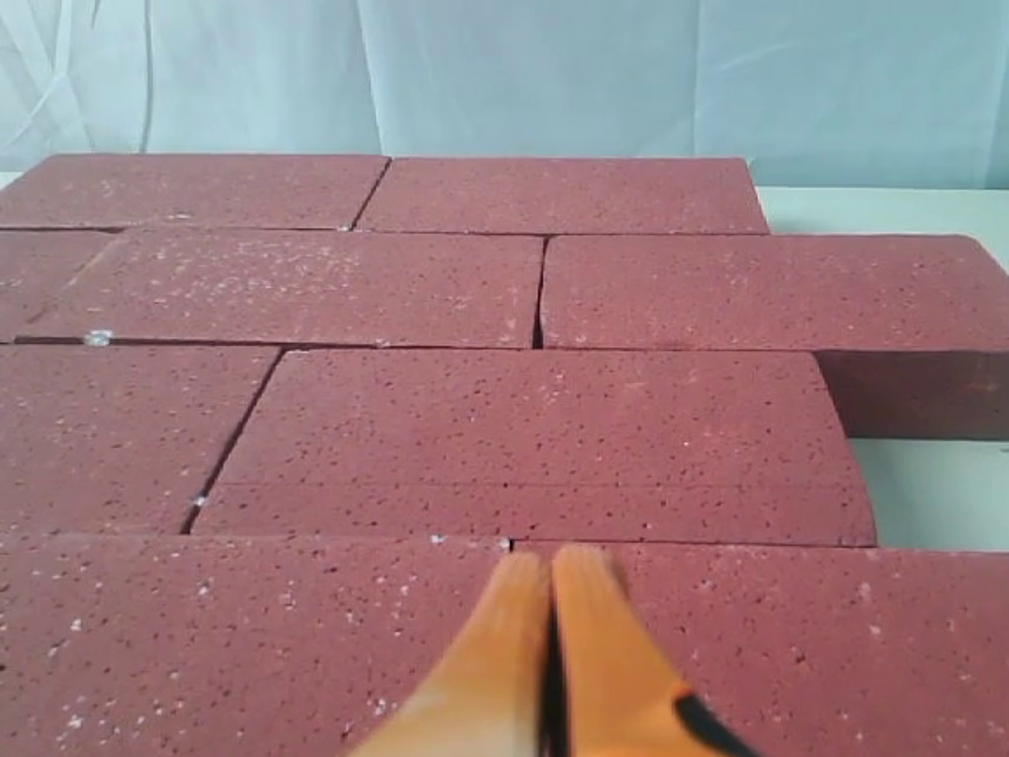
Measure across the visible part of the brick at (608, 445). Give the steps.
Real size ≈ 23.5 cm
Edge pixels: (239, 439), (849, 450)
Size in the image = √((849 − 239)² + (450 − 439)²) = 610 px
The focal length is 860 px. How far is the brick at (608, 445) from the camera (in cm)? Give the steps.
Depth = focal length × real size / size in the image = 860 × 23.5 / 610 = 33.1 cm
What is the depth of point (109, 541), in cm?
29.4
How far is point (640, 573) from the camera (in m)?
0.280
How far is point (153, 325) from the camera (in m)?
0.407
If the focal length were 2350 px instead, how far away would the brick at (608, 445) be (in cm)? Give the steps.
Depth = focal length × real size / size in the image = 2350 × 23.5 / 610 = 90.5 cm
